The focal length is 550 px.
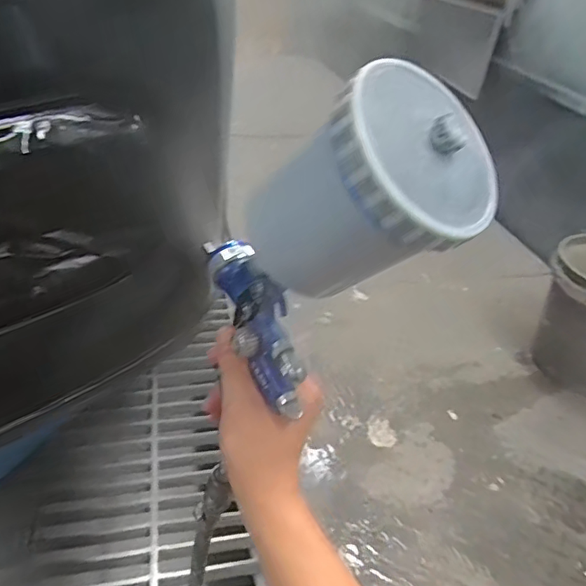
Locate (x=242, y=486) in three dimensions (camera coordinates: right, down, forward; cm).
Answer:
(-3.6, 13.9, 39.3)

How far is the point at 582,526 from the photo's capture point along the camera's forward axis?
91.3cm

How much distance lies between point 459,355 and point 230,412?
1026mm

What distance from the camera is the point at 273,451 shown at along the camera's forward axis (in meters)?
0.394

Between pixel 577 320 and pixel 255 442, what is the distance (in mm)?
973

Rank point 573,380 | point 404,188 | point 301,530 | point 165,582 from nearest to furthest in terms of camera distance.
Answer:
point 404,188 < point 301,530 < point 165,582 < point 573,380

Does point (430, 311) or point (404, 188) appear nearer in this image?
point (404, 188)

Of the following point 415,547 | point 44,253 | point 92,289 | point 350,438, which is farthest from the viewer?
point 350,438

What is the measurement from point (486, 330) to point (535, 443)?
0.350 m

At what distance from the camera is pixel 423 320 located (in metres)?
1.357

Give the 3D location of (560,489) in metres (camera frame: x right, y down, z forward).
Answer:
(0.473, 0.347, 0.970)

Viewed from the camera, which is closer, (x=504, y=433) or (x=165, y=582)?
(x=165, y=582)

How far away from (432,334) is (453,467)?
0.409 m

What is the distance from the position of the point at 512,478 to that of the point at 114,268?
0.790m

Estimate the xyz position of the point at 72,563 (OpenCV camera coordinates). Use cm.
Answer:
(-32.7, 40.2, 81.3)

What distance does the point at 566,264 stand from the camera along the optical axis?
3.722 feet

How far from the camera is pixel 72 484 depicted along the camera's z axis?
3.058ft

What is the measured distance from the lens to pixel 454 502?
94.0 centimetres

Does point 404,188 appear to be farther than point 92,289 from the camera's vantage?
No

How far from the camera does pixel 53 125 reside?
432 millimetres

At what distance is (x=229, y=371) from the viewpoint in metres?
0.404

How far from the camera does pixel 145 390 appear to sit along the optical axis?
111.3cm

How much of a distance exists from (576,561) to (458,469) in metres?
0.225
